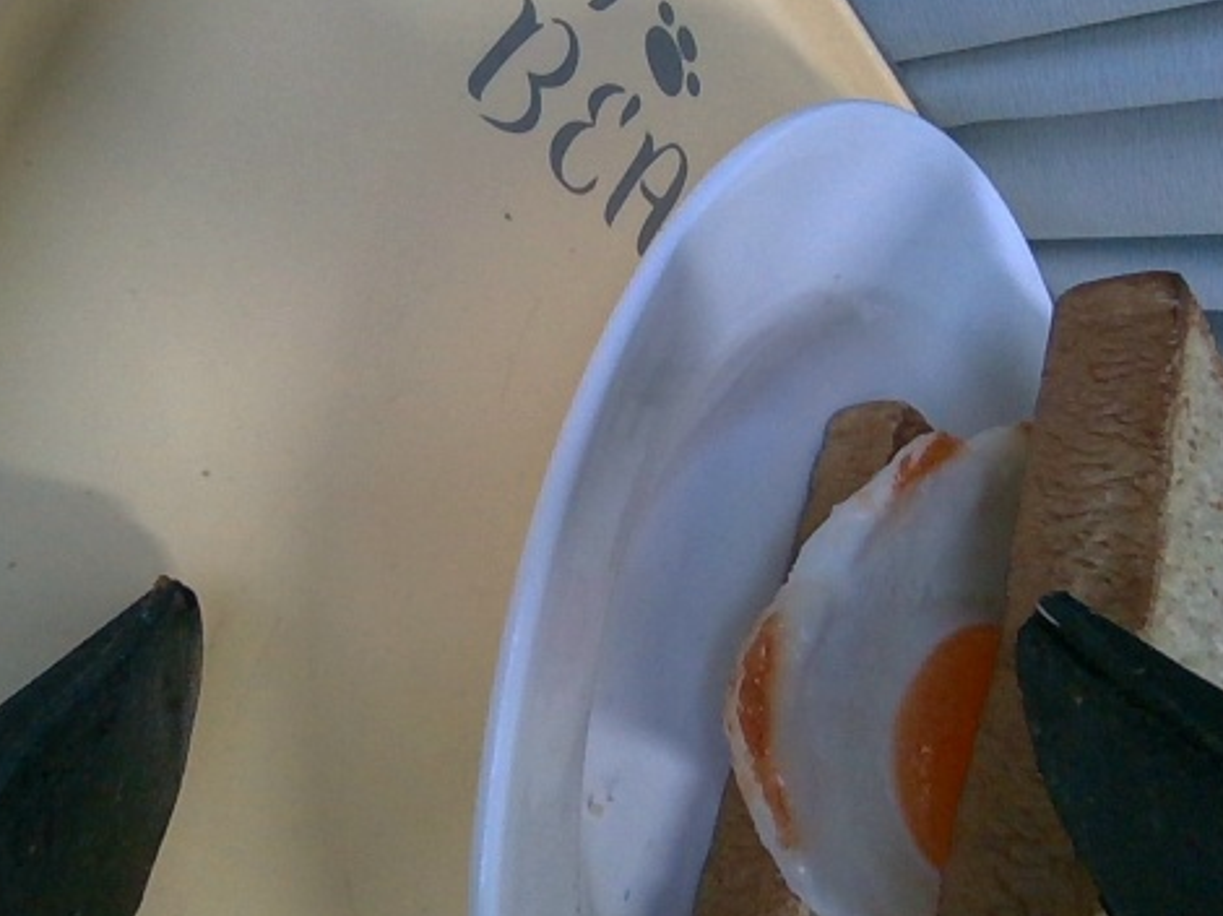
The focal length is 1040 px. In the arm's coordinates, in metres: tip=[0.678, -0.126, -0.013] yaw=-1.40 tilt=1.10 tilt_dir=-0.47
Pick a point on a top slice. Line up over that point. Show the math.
Top slice: at (1125, 519)
Where the gripper would land: (327, 630)
Error right in the image ≈ 0.080 m
Error up in the image ≈ 0.018 m
Image right, in the arm's axes = (cos(yaw), sin(yaw)) = (cos(-1.40), sin(-1.40)) = (0.170, -0.985)
Image up, in the arm's axes = (-sin(yaw), cos(yaw)) = (0.985, 0.170)
Move = error right * image right + error up * image up = 0.080 * (0.170, -0.985) + 0.018 * (0.985, 0.170) = (0.031, -0.076) m
New position = tip + move = (0.678, -0.126) + (0.031, -0.076) = (0.709, -0.202) m
Distance to move = sqrt(0.031^2 + (-0.076)^2) = 0.082 m
Lined up to begin with (within 0.02 m)? 0.082 >= 0.02, so no
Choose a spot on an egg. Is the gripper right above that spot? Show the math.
Egg: at (891, 729)
Where the gripper would land: (327, 630)
Error right in the image ≈ 0.068 m
Error up in the image ≈ -0.011 m
Image right, in the arm's axes = (cos(yaw), sin(yaw)) = (cos(-1.40), sin(-1.40)) = (0.170, -0.985)
Image up, in the arm's axes = (-sin(yaw), cos(yaw)) = (0.985, 0.170)
Move = error right * image right + error up * image up = 0.068 * (0.170, -0.985) + (-0.011) * (0.985, 0.170) = (0.001, -0.069) m
New position = tip + move = (0.678, -0.126) + (0.001, -0.069) = (0.679, -0.195) m
Distance to move = sqrt(0.001^2 + (-0.069)^2) = 0.069 m
Lined up (within 0.02 m)? 0.069 >= 0.02, so no
